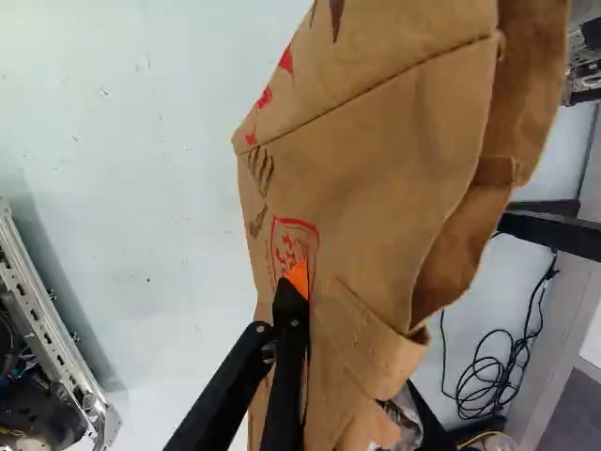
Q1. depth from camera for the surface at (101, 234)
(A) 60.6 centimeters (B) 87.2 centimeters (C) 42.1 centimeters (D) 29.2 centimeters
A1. (C) 42.1 centimeters

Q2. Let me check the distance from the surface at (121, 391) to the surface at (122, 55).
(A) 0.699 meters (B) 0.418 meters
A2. (A) 0.699 meters

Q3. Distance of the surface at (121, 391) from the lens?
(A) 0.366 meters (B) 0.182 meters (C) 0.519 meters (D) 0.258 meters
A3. (C) 0.519 meters

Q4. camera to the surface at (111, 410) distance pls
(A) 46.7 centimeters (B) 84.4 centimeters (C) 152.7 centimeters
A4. (A) 46.7 centimeters

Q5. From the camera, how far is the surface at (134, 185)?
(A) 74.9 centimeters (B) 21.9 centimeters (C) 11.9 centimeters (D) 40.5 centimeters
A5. (D) 40.5 centimeters

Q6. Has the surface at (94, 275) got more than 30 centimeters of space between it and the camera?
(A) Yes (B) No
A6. (A) Yes

